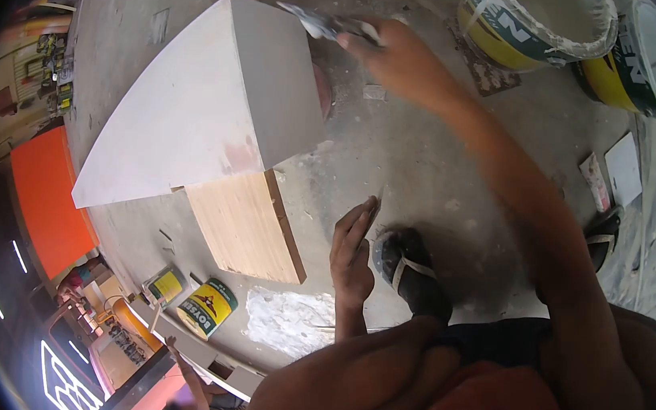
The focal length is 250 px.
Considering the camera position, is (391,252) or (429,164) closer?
(429,164)

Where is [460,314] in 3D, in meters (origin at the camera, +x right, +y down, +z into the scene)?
(0.301, 0.255, 0.465)

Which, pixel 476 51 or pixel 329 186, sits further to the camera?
pixel 329 186

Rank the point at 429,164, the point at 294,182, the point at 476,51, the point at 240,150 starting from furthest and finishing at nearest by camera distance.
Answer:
the point at 294,182
the point at 429,164
the point at 476,51
the point at 240,150

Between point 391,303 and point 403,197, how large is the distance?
0.28 m

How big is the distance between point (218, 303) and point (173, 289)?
0.40 metres

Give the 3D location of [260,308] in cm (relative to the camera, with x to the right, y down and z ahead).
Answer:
(-24.7, 37.6, 82.1)

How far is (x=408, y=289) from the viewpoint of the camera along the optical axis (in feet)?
1.48

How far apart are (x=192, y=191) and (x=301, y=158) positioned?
0.23 m

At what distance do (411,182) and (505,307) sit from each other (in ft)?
1.27

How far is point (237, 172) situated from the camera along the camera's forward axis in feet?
0.77

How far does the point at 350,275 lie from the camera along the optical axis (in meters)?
0.31

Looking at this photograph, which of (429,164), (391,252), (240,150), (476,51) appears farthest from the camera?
(391,252)

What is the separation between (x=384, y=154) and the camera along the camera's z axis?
1.351ft

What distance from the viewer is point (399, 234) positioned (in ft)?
1.51

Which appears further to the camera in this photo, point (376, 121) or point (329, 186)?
point (329, 186)

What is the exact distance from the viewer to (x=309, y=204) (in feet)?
1.71

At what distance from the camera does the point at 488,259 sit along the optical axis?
406 millimetres

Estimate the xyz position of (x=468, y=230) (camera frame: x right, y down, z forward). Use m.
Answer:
(0.258, 0.049, 0.400)

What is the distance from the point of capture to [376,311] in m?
0.57

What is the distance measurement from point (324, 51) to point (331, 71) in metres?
0.04

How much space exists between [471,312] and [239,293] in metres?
0.77

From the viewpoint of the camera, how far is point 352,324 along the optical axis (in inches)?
13.60
